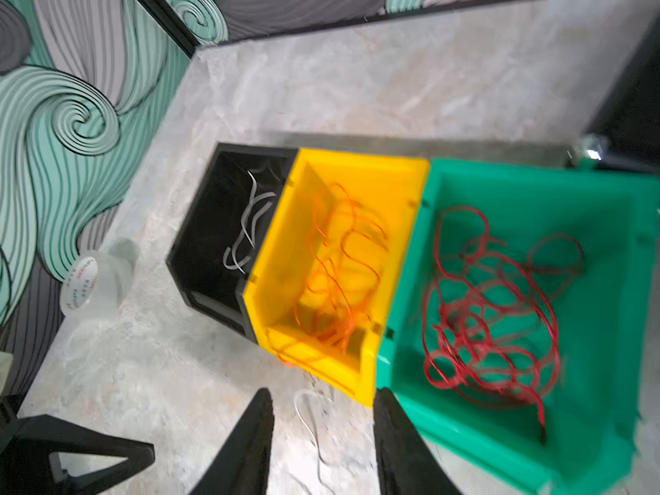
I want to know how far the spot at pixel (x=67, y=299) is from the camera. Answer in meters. 0.410
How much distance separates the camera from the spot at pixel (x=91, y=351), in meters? 0.422
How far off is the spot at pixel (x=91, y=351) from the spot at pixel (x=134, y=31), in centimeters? 55.3
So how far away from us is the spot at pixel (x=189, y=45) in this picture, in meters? 0.594
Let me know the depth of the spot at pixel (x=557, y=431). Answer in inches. 7.3
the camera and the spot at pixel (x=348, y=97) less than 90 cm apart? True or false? true
